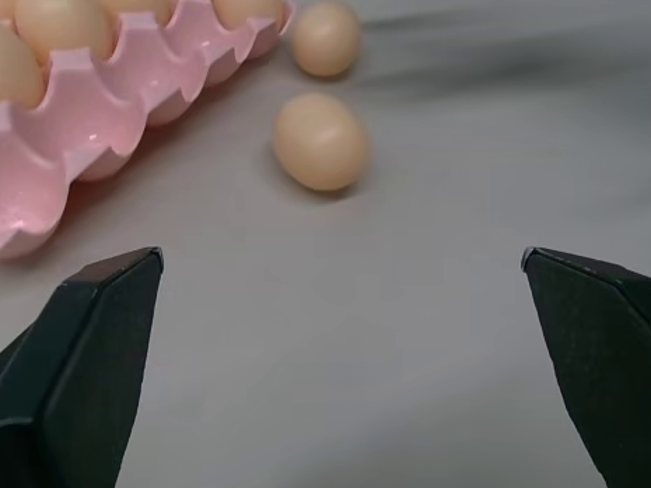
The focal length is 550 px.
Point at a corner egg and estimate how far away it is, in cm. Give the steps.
Position in the image: (59, 16)
Endpoints: (16, 23), (107, 15)
Size in pixels = √((107 − 16)² + (23 − 15)²) = 91 px
Actual size ≈ 3.8 cm
Depth = focal length × actual size ÷ size in pixels = 550 × 3.8 ÷ 91 = 23.0 cm
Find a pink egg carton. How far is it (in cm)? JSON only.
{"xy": [0, 204], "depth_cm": 20.0}
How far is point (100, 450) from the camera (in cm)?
7.2
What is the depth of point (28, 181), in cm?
20.3
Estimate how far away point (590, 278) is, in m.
0.08
